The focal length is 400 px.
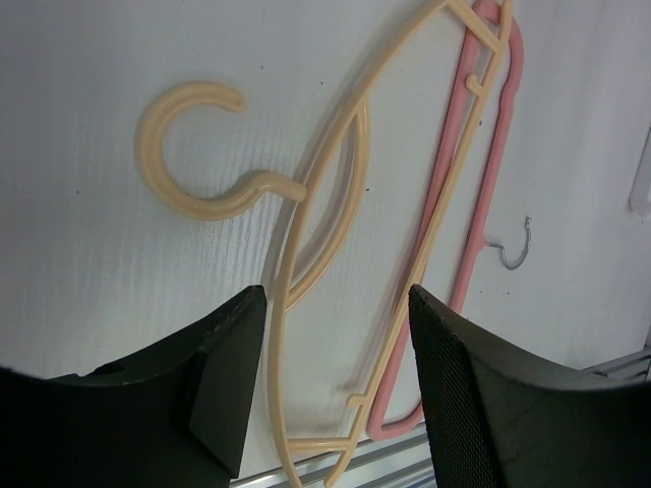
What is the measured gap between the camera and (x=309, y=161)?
231 mm

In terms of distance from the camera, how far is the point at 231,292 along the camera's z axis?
0.729ft

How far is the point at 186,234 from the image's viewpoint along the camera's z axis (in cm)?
20.1

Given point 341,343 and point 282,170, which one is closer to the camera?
point 282,170

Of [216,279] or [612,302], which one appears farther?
[612,302]

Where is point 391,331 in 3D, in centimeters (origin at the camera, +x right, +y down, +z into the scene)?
(4.5, 6.5, 29.8)

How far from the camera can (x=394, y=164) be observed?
10.51 inches

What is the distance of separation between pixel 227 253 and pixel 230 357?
11.8 cm

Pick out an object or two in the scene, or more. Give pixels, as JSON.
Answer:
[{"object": "peach hanger", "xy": [152, 146]}, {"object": "pink hanger", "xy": [488, 183]}]

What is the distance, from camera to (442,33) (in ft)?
0.864

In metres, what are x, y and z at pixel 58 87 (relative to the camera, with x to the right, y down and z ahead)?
(-0.110, -0.064, 0.159)

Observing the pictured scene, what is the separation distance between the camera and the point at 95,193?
17.5cm

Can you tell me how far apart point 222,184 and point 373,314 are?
5.76 inches

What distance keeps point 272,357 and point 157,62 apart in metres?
0.171

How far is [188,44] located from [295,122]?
0.213ft

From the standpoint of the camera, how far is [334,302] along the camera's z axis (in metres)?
0.266

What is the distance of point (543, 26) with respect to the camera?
0.321 metres

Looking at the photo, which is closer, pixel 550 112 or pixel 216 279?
pixel 216 279
